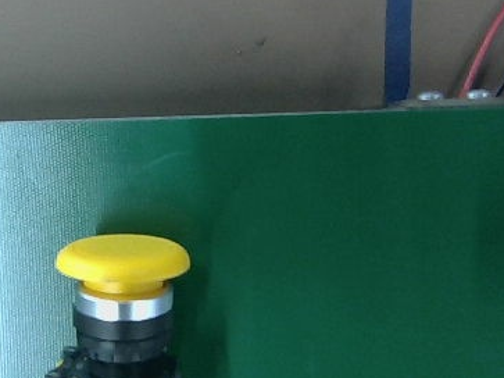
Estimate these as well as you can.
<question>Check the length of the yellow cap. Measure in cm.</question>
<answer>Looks like 4.1 cm.</answer>
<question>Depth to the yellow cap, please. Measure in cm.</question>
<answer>Roughly 18.9 cm.</answer>
